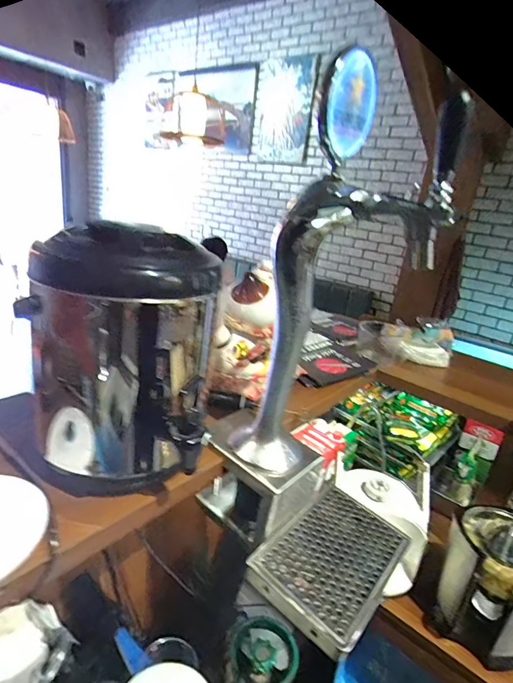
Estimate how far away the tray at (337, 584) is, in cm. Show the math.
Opposite edges: (380, 517), (290, 622)
Physical size ≈ 20.5 cm
Size in pixels = √((380 − 290)² + (622 − 517)²) = 138 px
Focal length ≈ 390 px
Distance from the camera = focal length × physical size ÷ size in pixels = 390 × 20.5 ÷ 138 = 57.9 cm
